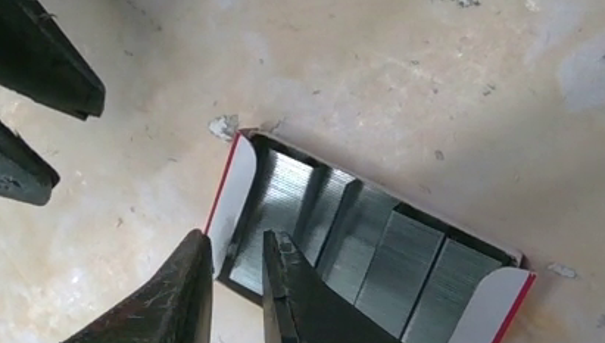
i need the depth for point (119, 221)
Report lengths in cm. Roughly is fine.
about 18 cm
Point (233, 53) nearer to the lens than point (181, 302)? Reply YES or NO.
NO
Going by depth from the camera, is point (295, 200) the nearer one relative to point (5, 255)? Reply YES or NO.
YES
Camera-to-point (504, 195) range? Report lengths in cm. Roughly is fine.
about 14 cm
